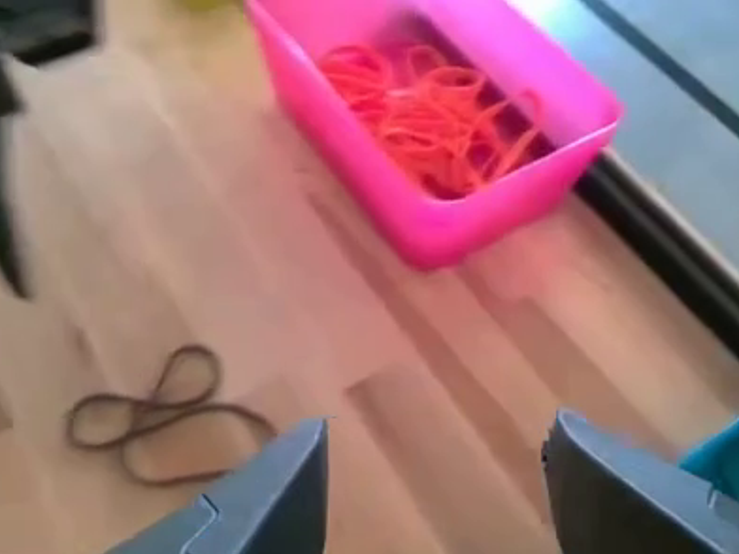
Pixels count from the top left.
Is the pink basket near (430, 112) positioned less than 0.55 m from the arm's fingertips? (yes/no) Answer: Yes
